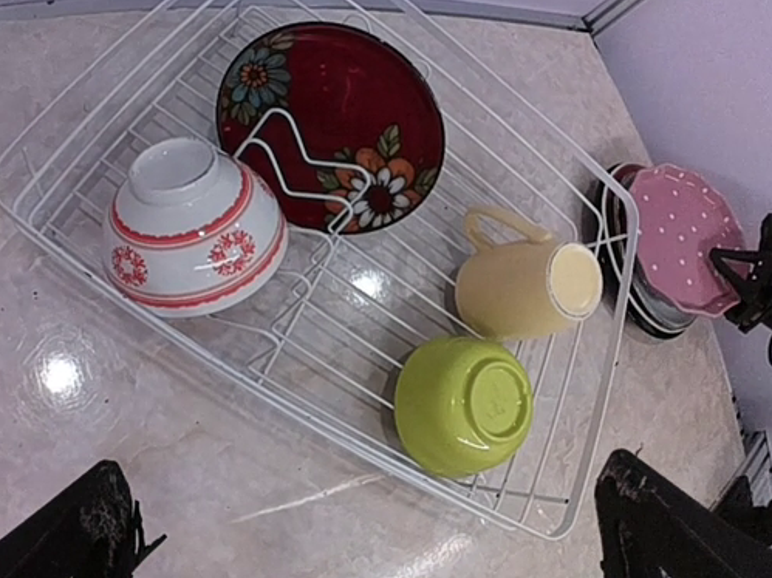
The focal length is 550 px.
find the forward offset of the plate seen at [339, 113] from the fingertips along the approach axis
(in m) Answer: Around 0.282 m.
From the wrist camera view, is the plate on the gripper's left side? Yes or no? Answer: Yes.
